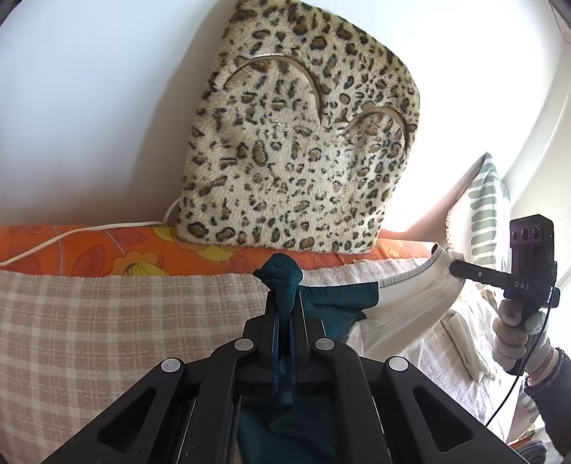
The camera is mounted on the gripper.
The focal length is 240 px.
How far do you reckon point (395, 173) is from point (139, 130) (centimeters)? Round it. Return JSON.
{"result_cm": 42}
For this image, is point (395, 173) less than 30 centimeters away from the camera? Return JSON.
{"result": false}
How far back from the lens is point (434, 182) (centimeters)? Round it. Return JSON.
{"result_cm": 63}
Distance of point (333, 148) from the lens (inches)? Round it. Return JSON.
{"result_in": 13}
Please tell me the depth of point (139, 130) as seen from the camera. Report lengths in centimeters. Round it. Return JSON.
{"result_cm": 26}
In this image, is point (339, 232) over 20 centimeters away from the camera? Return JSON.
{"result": true}
